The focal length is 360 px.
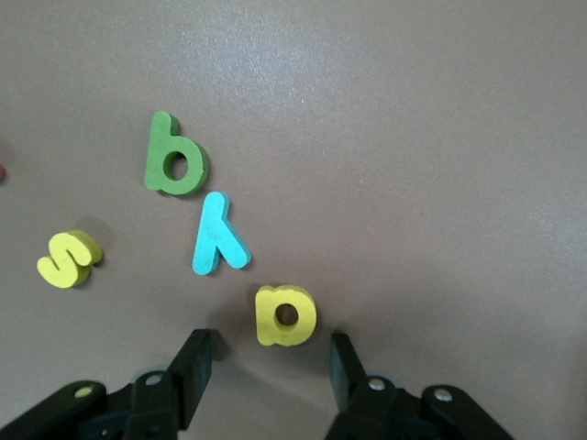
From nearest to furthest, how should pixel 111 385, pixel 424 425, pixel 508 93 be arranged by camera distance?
pixel 424 425 < pixel 508 93 < pixel 111 385

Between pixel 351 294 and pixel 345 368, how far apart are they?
1.32 inches

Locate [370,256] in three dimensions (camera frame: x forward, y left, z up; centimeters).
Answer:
(14.9, -3.1, -1.5)

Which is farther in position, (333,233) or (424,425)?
(333,233)

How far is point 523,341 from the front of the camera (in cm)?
14.6

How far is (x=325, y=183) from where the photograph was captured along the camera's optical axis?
148 millimetres

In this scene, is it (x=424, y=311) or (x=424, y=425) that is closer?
(x=424, y=425)

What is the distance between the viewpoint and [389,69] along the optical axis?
14.2 centimetres

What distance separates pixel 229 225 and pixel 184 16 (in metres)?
0.090

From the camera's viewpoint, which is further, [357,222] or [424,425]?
[357,222]

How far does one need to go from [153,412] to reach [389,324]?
96 mm

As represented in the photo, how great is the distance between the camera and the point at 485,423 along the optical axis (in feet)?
0.309

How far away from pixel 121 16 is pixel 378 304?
0.164m

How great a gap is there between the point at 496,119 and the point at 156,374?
0.519 ft

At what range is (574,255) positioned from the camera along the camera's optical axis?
14.2 cm

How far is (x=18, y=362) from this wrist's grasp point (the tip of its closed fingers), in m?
0.120

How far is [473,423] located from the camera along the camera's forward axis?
9.5 centimetres

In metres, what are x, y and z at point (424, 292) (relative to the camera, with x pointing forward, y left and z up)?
(0.148, -0.054, -0.030)

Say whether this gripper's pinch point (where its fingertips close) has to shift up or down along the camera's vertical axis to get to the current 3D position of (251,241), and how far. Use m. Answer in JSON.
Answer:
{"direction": "up", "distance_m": 0.051}

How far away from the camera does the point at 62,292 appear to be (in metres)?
0.162

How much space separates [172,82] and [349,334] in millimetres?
131

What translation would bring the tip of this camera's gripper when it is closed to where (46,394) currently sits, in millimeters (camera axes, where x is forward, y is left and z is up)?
(3, 107, -22)

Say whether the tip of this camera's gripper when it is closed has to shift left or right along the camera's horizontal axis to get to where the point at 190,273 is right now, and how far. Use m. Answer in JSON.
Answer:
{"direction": "left", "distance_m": 0.036}

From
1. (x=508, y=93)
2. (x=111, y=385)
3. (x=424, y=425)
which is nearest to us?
(x=424, y=425)

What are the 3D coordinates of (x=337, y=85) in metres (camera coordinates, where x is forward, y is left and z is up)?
(0.144, -0.017, 0.055)

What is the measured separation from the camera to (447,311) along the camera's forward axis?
14.8 centimetres

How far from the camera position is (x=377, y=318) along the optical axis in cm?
15.1
